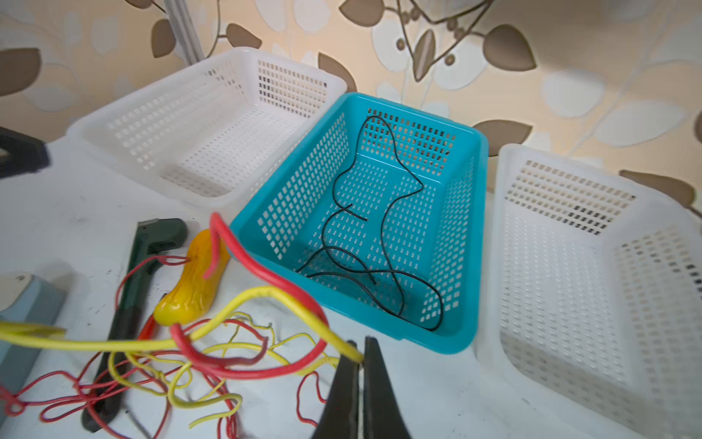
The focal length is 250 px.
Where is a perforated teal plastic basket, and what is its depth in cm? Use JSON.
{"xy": [432, 235], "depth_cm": 39.8}
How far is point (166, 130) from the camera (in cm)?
41.7
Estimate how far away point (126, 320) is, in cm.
27.6
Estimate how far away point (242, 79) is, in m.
0.53
